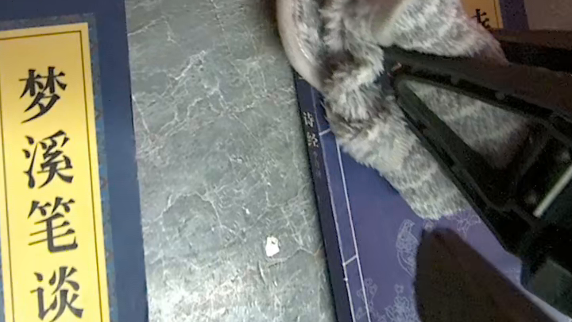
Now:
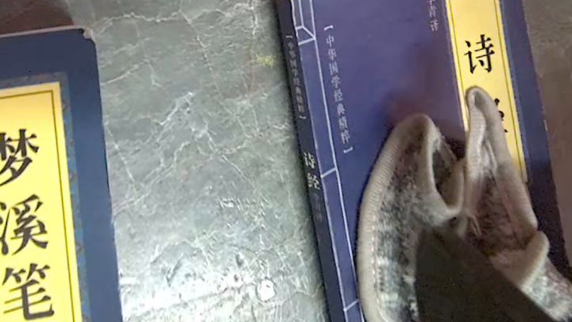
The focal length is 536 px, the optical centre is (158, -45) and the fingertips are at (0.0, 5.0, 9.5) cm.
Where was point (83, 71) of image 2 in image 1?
[111, 14]
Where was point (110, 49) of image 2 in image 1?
[130, 4]
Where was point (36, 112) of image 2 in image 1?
[64, 51]
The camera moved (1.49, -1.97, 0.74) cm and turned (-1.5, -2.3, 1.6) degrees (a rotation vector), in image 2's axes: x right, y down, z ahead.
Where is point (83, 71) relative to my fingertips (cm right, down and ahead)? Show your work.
In image 1: (111, 14)
Lens distortion: small
Without the rotation = (111, 14) rotated by (1.5, 2.3, -1.6) degrees = (134, 1)
Parallax in y = 1 − 71 = -70 px
Pixels from centre = 1 − (-45) = 46 px
Depth = (focal length × move down − pixels from centre × move ahead) ÷ parallax = (536 × (-1.97) − 46 × 0.74) ÷ (-70) = (-1055.92 − 34.04) ÷ (-70) = -1089.96 ÷ (-70) = 15.6 cm
Right of the camera ≈ -2.2 cm
Down from the camera ≈ 3.2 cm
Offset = (right, down, depth) − fingertips = (-2.2, 3.2, 15.6) − (0.0, 5.0, 9.5) = (-2.2, -1.8, 6.1) cm
Would the fingertips close on that exact spot? no
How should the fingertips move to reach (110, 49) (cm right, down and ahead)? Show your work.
In image 1: (130, 4)
Lens distortion: small
Without the rotation = (130, 4) rotated by (1.5, 2.3, -1.6) degrees = (153, -10)
Parallax in y = -10 − 49 = -59 px
Pixels from centre = -10 − (-45) = 35 px
Depth = (focal length × move down − pixels from centre × move ahead) ÷ parallax = (536 × (-1.97) − 35 × 0.74) ÷ (-59) = (-1055.92 − 25.9) ÷ (-59) = -1081.82 ÷ (-59) = 18.3 cm
Right of the camera ≈ -1.6 cm
Down from the camera ≈ 3.0 cm
Offset = (right, down, depth) − fingertips = (-1.6, 3.0, 18.3) − (0.0, 5.0, 9.5) = (-1.6, -2.0, 8.8) cm
Would the fingertips close on that exact spot? no
